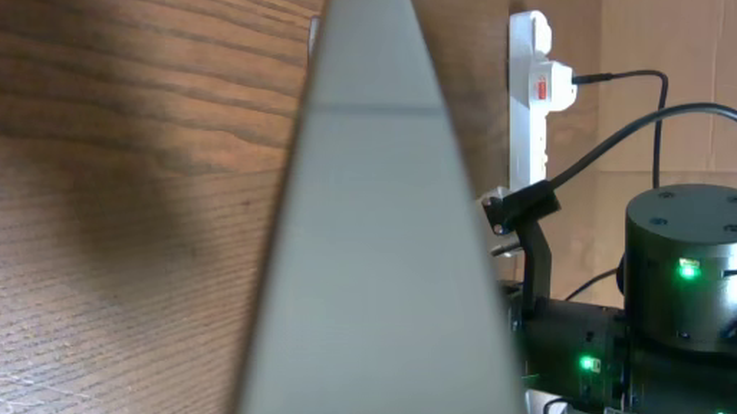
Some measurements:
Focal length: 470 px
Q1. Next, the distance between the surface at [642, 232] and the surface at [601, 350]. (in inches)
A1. 3.0 in

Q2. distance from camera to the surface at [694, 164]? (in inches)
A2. 31.7 in

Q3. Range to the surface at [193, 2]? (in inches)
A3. 8.3 in

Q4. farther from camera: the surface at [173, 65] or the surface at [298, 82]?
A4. the surface at [298, 82]

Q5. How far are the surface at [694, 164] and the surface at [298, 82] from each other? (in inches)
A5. 31.6 in

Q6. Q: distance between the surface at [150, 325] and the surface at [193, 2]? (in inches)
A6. 5.8 in

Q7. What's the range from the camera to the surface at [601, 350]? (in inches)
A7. 9.9 in

